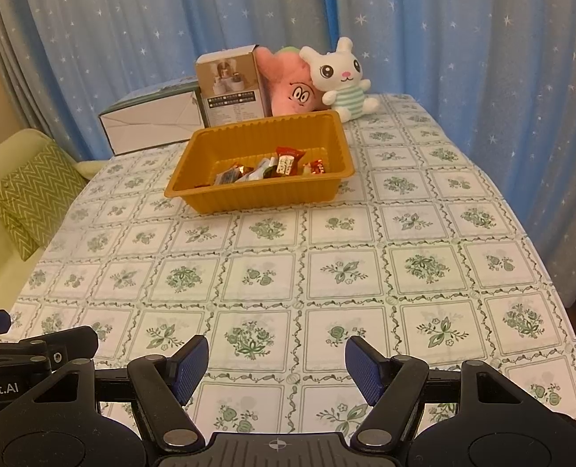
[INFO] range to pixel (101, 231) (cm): 52.9
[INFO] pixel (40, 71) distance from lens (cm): 107.5
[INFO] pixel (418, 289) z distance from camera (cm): 34.9
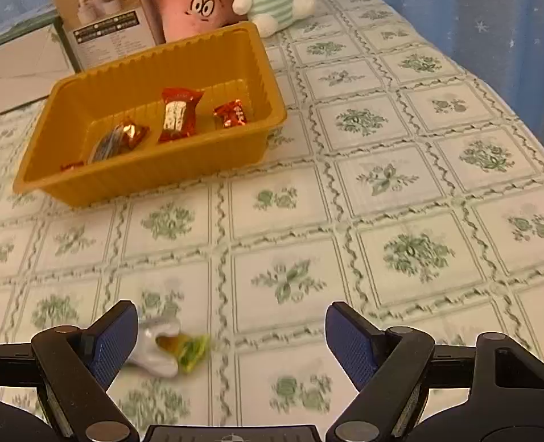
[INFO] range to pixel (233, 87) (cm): 50.9
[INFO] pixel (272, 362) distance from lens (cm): 27.5
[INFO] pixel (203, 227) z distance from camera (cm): 36.8
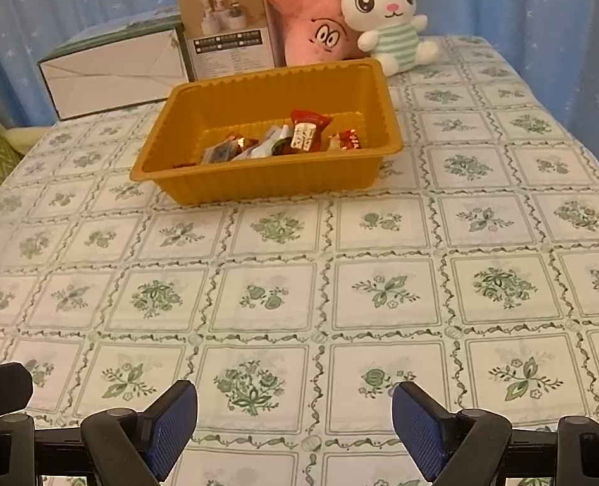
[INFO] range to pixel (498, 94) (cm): 60.6
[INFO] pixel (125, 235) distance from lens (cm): 49.4
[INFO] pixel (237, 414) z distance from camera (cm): 31.8
